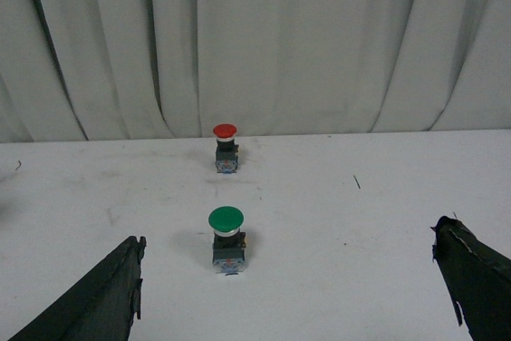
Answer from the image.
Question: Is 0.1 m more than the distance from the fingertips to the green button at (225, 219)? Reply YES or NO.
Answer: NO

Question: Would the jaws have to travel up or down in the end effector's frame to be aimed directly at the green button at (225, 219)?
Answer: down

